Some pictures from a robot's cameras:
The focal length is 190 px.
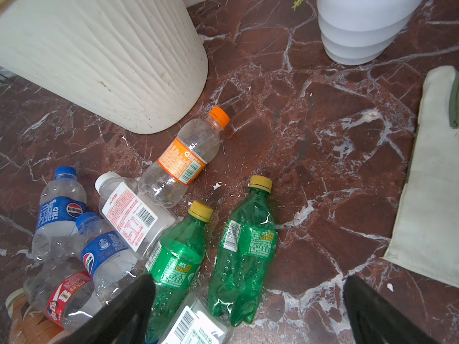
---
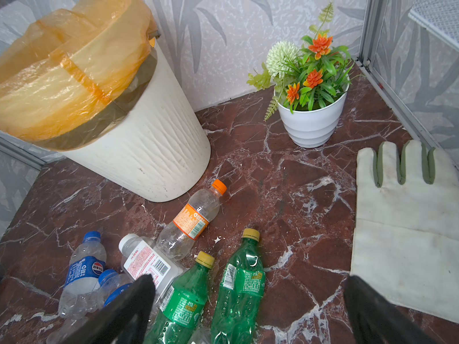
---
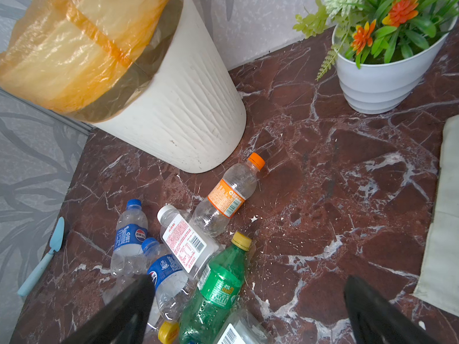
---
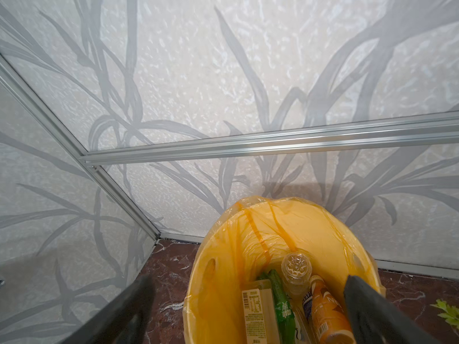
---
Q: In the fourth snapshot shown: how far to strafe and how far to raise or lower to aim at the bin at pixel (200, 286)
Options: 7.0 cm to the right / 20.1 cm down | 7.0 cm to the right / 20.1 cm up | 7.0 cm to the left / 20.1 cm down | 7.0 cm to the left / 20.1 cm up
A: 7.0 cm to the left / 20.1 cm down
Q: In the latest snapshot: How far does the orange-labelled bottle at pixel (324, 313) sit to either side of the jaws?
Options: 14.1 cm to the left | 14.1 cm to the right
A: 14.1 cm to the right
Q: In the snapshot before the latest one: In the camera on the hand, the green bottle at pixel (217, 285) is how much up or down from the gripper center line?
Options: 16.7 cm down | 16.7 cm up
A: 16.7 cm down
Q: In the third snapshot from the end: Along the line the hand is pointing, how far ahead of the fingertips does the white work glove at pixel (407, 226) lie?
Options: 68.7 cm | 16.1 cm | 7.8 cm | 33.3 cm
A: 16.1 cm
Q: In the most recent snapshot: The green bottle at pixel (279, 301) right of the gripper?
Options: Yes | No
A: Yes
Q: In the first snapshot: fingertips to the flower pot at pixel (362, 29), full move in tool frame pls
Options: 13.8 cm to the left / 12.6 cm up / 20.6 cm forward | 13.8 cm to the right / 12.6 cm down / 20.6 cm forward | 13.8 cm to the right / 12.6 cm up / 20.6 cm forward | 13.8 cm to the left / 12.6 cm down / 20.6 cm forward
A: 13.8 cm to the right / 12.6 cm up / 20.6 cm forward
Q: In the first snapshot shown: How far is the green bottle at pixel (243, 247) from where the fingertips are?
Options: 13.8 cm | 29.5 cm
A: 13.8 cm
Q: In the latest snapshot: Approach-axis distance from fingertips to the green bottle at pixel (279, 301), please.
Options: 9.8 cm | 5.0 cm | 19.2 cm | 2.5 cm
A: 19.2 cm
